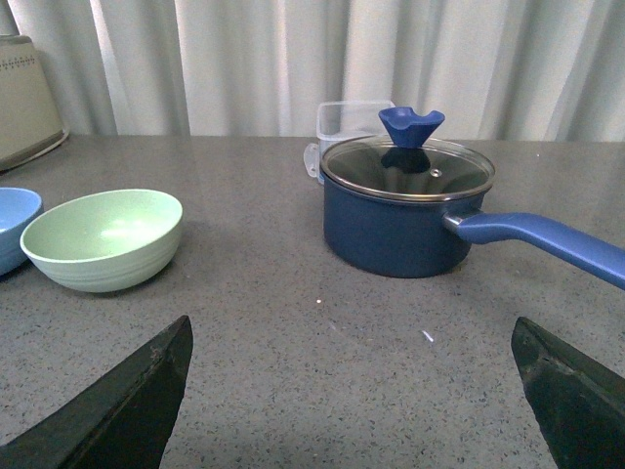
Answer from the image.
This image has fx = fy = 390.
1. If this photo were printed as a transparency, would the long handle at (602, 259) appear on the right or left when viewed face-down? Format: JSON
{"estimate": "left"}
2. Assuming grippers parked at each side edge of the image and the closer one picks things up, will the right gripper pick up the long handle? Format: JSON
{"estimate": "yes"}
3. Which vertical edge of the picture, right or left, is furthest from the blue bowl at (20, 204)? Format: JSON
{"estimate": "right"}
